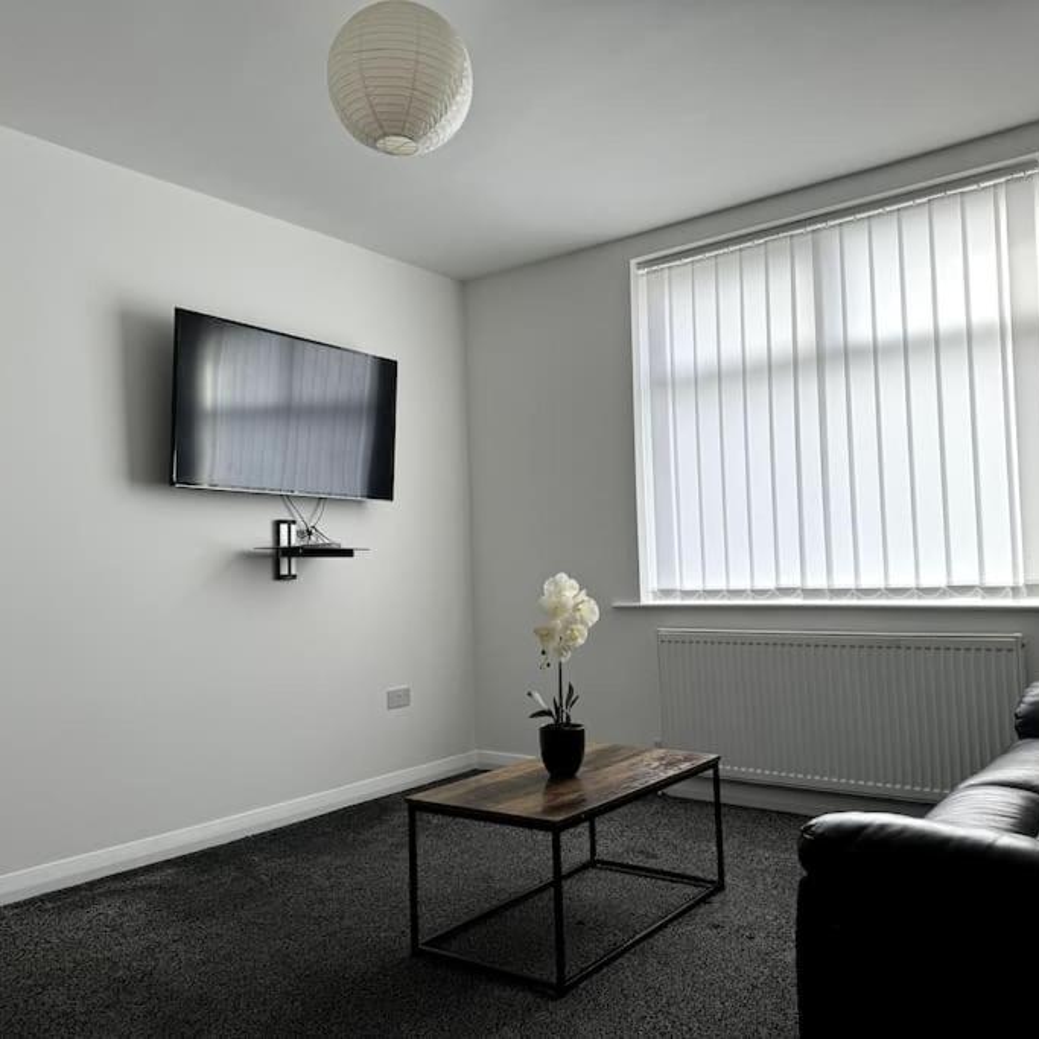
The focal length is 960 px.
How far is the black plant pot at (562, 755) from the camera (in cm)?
285.9
